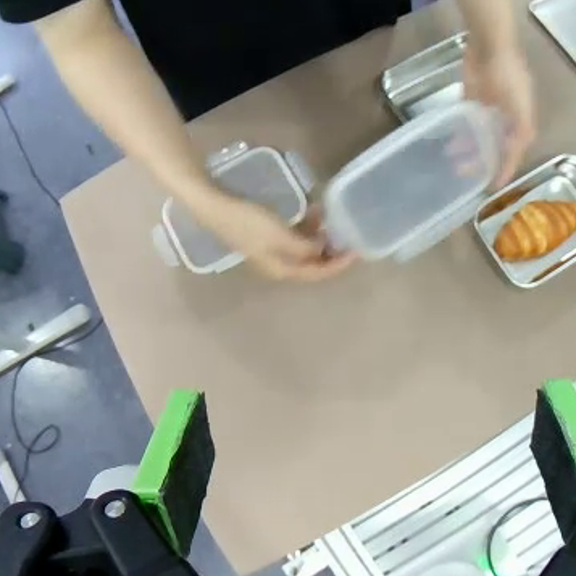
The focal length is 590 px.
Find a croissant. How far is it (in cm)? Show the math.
Position in the image: (542, 225)
Edges: (524, 207), (554, 247)
Span in pixels = √((554 - 524)² + (247 - 207)²) = 50 px
Physical span ≈ 6.6 cm
Depth = focal length · physical span / span in pixels = 590 · 6.6 / 50 = 77.9 cm
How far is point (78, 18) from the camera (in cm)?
53.5
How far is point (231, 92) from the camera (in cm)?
86.5
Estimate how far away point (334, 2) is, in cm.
76.9
